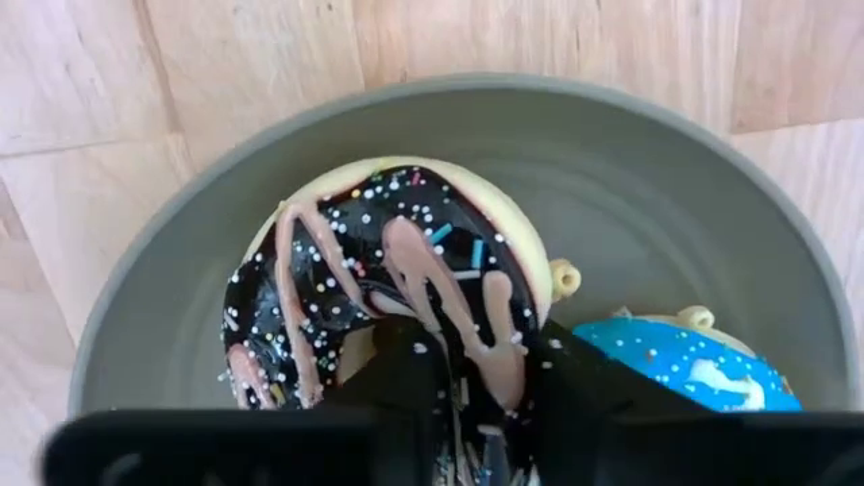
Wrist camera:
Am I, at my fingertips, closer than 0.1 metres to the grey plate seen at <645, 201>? Yep.
